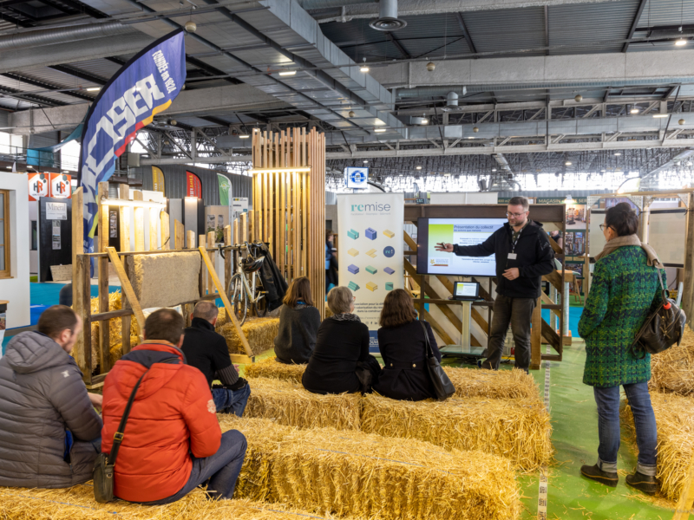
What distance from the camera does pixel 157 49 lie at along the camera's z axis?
4181 millimetres

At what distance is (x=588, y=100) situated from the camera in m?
13.6

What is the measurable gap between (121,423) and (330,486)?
112 cm

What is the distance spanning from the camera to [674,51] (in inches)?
360

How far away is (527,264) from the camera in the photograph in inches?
198

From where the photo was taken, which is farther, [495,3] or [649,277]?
[495,3]

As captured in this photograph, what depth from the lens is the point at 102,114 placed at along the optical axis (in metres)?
4.18

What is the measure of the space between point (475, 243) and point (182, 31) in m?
3.70

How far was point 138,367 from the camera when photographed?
6.95 feet

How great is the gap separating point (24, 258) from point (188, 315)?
6.25ft

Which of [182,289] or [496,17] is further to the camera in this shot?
[496,17]

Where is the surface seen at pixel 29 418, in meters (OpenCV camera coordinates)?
(-1.34, 0.67, 2.22)

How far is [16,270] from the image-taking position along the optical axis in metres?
5.81

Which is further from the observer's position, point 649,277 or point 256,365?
point 256,365

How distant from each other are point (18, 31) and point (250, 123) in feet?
28.9

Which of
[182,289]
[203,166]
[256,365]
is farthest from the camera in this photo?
[203,166]

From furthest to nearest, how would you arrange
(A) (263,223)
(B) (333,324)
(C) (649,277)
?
(A) (263,223) → (B) (333,324) → (C) (649,277)

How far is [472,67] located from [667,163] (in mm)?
16332

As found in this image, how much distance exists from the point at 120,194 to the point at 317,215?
3.16 metres

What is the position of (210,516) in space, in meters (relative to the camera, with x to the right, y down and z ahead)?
(-0.55, 1.04, 2.15)

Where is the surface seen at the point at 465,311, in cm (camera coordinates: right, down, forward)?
(139, 61, 634)

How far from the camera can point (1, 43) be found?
27.0 ft

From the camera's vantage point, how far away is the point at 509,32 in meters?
9.32
